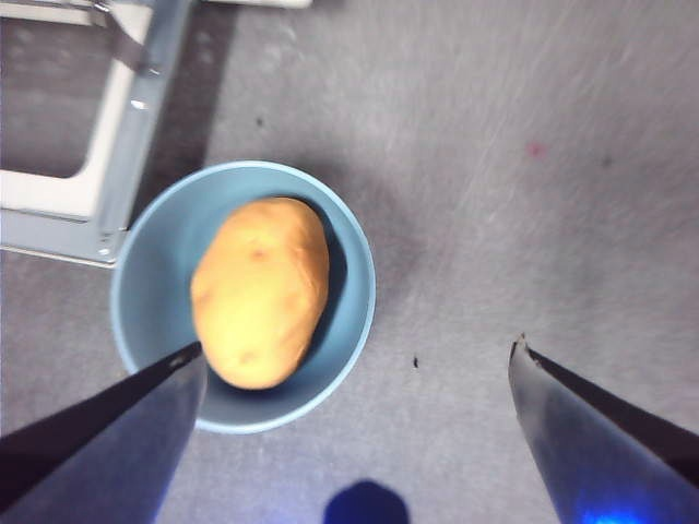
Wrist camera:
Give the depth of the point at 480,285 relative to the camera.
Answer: 26.5 cm.
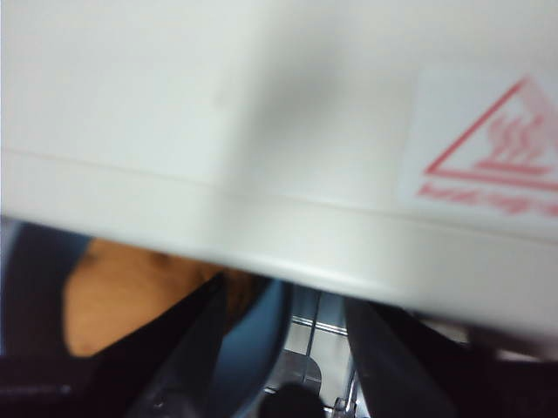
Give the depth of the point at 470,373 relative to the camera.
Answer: 6.4 cm.
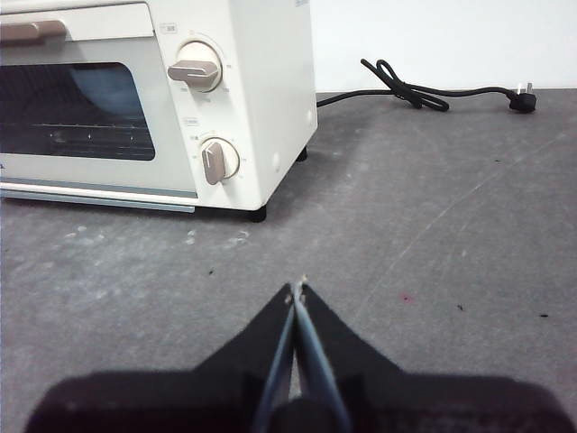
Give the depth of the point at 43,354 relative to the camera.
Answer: 27.9 cm.
